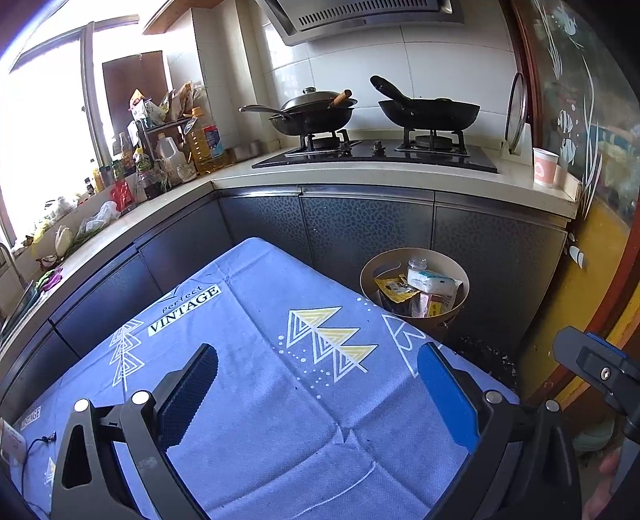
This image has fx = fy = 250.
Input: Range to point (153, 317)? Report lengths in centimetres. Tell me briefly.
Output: Its depth is about 41.5 cm.
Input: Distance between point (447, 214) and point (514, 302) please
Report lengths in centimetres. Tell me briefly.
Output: 32.4 cm or so.
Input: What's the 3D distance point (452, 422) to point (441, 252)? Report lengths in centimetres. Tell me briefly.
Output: Looks like 57.2 cm.
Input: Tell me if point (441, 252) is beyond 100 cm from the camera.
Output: no
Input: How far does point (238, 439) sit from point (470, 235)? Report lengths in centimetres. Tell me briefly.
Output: They're about 60.4 cm apart.
